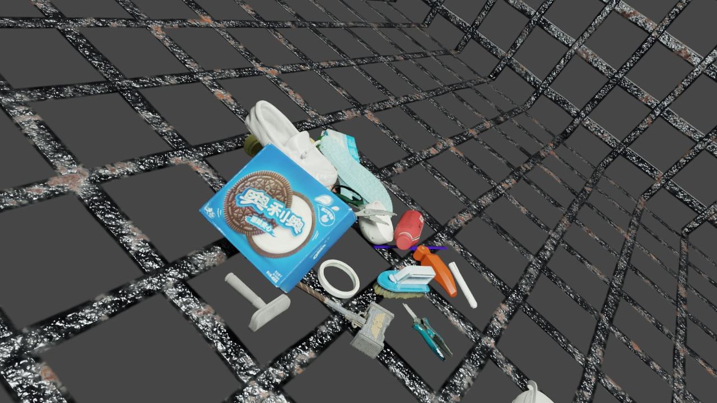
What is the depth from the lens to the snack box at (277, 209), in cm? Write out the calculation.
Edges: (235, 174), (321, 257)
True size across the view ≈ 22.7 cm
Apparent size = √((321 - 235)² + (257 - 174)²) = 120 px
Focal length ≈ 510 px
Depth = focal length · true size / apparent size = 510 · 22.7 / 120 = 96.5 cm
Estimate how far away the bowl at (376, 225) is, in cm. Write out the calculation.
Edges: (376, 201), (376, 244)
True size across the view ≈ 10.4 cm
Apparent size = 244 - 201 = 43 px
Depth = focal length · true size / apparent size = 510 · 10.4 / 43 = 123.3 cm
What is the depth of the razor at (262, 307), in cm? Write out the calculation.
Edges: (229, 272), (265, 324)
True size across the view ≈ 11.2 cm
Apparent size = √((265 - 229)² + (324 - 272)²) = 63 px
Depth = focal length · true size / apparent size = 510 · 11.2 / 63 = 90.7 cm
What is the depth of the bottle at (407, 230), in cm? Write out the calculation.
Edges: (414, 210), (402, 250)
True size across the view ≈ 10.2 cm
Apparent size = √((414 - 402)² + (250 - 210)²) = 42 px
Depth = focal length · true size / apparent size = 510 · 10.2 / 42 = 123.9 cm
